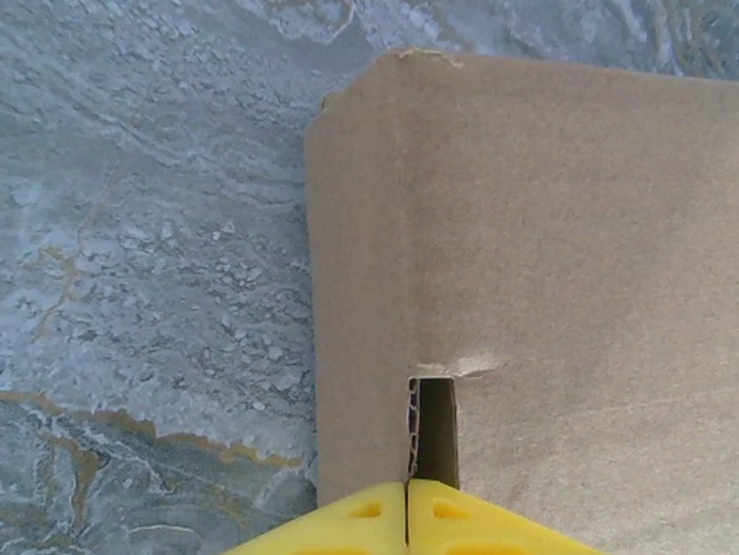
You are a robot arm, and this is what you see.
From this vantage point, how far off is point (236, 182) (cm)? 14 centimetres
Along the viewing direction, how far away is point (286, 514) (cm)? 14 centimetres
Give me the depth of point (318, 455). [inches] 6 inches
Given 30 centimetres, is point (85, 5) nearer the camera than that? yes
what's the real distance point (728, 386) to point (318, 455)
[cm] 10 centimetres
